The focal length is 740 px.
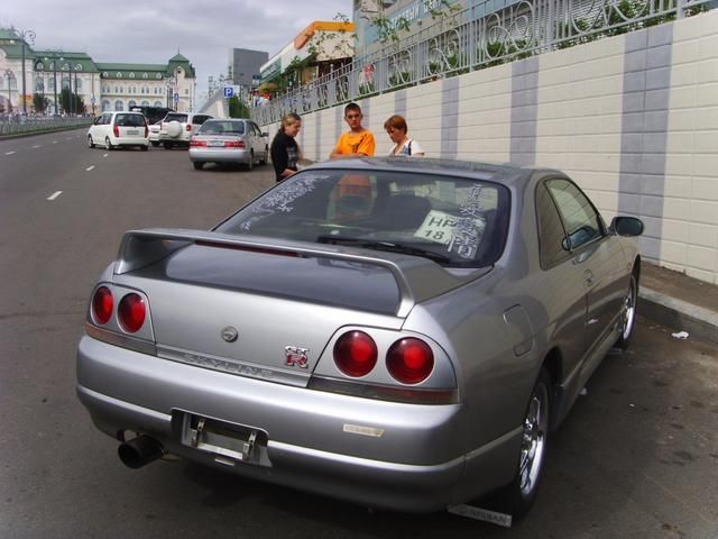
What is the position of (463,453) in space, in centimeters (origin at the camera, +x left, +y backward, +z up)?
(-37, -263, -65)

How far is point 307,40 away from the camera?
3591 cm

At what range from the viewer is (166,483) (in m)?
3.46

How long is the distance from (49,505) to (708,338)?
5029mm

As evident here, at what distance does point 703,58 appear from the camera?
717 cm

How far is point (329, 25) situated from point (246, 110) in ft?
78.3

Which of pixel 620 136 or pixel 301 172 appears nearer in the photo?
pixel 301 172

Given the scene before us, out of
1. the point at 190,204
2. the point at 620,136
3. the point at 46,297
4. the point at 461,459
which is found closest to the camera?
the point at 461,459

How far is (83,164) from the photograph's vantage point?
74.2ft

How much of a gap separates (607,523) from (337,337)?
1557 millimetres

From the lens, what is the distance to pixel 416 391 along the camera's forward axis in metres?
2.57

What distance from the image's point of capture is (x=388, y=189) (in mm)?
3881

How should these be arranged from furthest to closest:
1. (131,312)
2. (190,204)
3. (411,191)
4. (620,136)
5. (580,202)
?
(190,204) > (620,136) > (580,202) > (411,191) > (131,312)

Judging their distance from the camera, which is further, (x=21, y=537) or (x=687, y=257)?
(x=687, y=257)

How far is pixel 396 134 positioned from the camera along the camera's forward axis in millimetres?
7258

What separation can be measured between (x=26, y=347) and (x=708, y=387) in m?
4.79

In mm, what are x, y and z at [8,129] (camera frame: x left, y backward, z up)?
(20909, -44312, 8330)

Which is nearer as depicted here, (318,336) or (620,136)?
(318,336)

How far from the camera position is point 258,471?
108 inches

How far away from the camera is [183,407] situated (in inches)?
112

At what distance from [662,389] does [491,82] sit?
7.29 meters

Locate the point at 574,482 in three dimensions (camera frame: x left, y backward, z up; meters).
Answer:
(-1.05, -3.62, -1.04)

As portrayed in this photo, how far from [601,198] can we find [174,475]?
6.67 m
